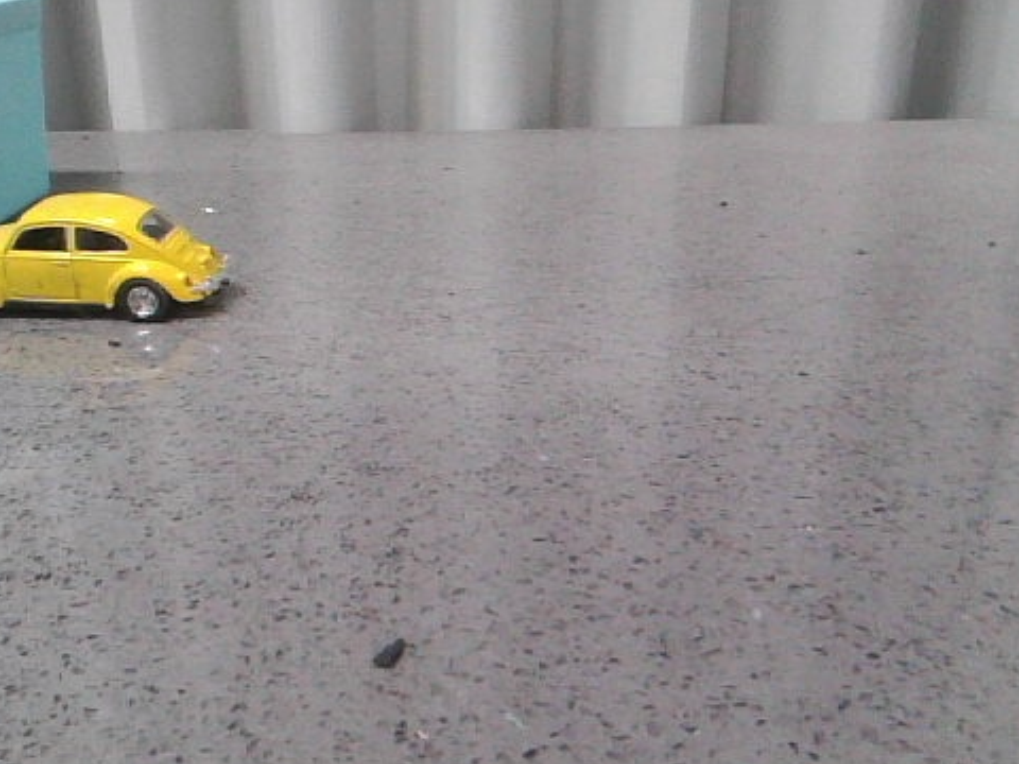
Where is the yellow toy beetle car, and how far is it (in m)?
(122, 251), 0.379 m
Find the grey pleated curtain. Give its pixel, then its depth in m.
(168, 1), 0.714 m
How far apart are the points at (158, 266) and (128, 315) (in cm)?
2.1
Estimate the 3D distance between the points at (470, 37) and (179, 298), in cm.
38.9
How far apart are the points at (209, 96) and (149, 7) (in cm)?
7.6
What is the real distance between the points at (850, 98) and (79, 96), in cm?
56.8
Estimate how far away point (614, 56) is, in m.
0.735
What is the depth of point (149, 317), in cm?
38.2
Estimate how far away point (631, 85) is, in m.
0.723
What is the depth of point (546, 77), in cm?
79.4
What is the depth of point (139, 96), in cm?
72.1
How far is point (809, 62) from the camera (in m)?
0.735
